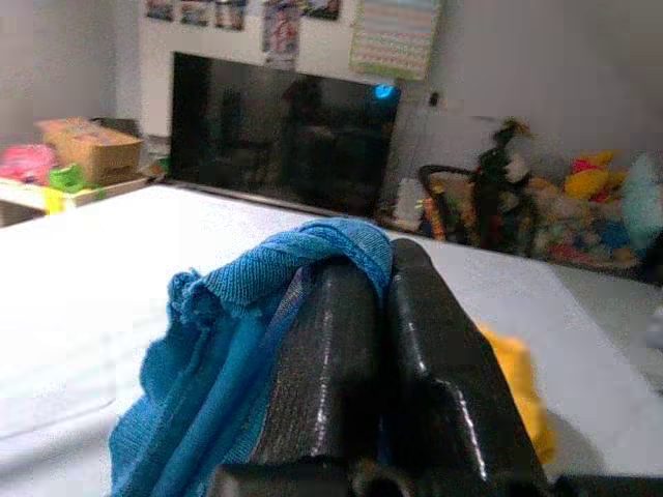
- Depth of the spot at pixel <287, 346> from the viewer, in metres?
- Roughly 0.073 m.
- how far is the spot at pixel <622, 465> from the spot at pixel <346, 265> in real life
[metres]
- 0.337 m
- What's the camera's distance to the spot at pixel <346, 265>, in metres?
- Depth: 0.085 m.
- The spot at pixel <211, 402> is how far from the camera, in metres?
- 0.096 m or so.
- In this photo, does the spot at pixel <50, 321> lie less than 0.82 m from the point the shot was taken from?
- yes
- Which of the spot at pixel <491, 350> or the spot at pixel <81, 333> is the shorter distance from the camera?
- The spot at pixel <491, 350> is in front.
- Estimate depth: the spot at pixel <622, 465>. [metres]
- Its depth is about 0.302 m.
